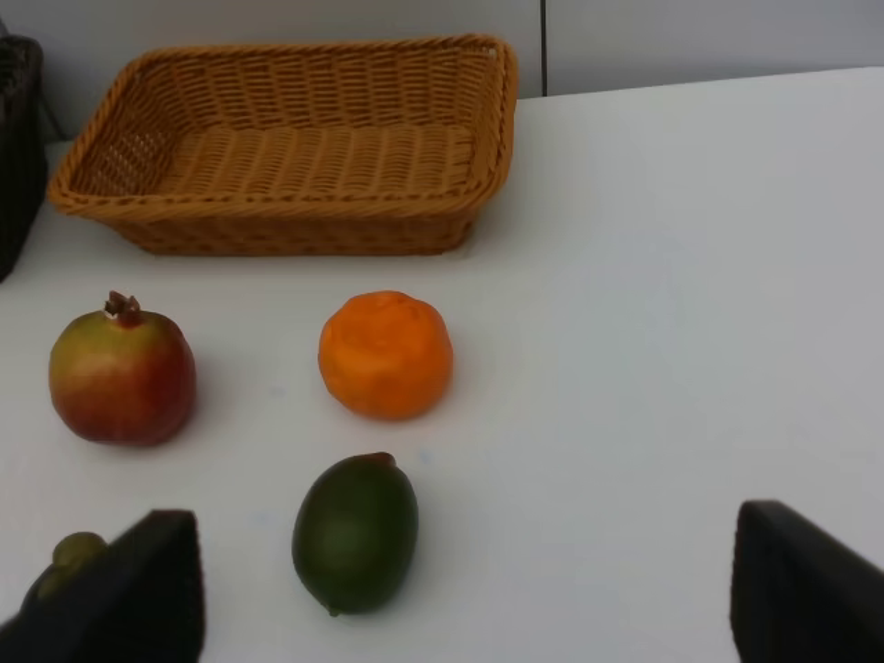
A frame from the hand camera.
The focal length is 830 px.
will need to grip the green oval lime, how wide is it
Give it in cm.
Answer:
5.7
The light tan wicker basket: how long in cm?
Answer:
30.2
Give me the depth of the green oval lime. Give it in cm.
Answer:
36.2
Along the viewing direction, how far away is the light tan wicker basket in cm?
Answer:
53.0
